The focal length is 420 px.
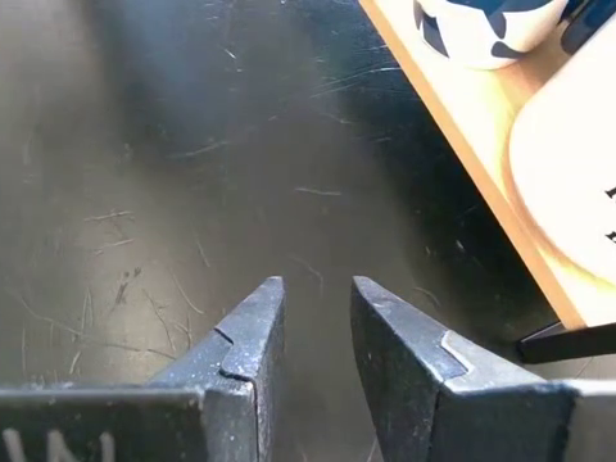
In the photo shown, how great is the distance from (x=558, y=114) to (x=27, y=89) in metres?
0.264

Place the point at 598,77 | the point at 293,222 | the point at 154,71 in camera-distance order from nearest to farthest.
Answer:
the point at 598,77 → the point at 293,222 → the point at 154,71

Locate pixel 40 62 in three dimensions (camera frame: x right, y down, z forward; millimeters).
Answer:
(-159, -101, 238)

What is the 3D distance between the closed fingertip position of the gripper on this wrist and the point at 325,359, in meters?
0.090

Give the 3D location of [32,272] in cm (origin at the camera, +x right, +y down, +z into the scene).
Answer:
(-13.0, 2.0, 18.9)

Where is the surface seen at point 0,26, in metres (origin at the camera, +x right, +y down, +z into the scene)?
(-0.190, -0.127, 0.245)

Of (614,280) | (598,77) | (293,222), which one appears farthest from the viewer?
(293,222)

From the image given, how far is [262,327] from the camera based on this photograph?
7.6 centimetres

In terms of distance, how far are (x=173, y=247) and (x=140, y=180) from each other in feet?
0.139

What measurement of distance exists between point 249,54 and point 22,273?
0.581ft

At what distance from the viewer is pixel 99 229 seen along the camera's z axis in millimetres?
201

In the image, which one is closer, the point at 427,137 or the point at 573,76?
the point at 573,76

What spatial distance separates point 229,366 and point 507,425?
0.037 metres

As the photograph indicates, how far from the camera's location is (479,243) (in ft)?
0.731

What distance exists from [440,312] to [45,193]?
0.679 ft

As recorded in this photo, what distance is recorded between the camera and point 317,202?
0.221 meters

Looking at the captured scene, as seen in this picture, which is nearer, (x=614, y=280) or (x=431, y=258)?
(x=614, y=280)

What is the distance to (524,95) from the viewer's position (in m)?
0.200

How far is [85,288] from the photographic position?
189 mm

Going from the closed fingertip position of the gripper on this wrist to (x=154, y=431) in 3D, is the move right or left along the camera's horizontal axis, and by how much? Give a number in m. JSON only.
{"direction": "left", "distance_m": 0.017}

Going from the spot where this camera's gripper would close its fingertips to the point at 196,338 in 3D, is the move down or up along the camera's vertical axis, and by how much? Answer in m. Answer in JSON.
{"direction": "down", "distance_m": 0.030}

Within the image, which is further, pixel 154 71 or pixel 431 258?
pixel 154 71

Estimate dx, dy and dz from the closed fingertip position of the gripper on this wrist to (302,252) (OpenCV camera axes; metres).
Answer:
(-0.007, -0.008, 0.099)

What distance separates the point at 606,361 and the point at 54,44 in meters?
0.348

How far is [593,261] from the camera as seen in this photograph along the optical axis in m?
0.156

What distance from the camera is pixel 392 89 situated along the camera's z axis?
25.8 centimetres

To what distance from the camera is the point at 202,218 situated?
0.687ft
